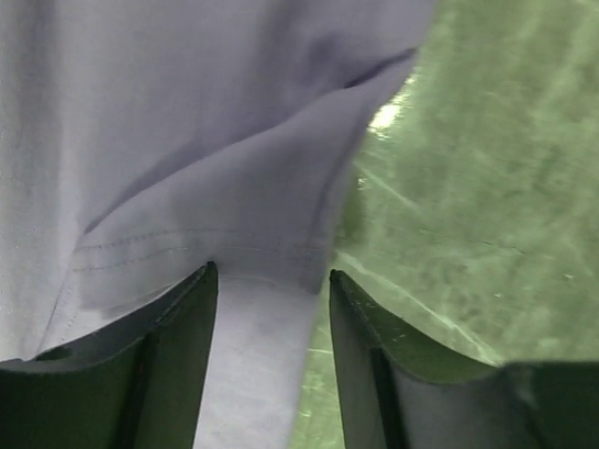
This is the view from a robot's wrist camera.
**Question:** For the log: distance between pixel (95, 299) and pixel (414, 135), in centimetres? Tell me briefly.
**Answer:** Straight-line distance, pixel (95, 299) to pixel (414, 135): 13.0 centimetres.

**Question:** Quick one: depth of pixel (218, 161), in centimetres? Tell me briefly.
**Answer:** Pixel (218, 161) lies at roughly 14.0 centimetres from the camera.

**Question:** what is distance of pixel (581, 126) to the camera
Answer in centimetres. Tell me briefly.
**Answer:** The image puts pixel (581, 126) at a depth of 13.9 centimetres.

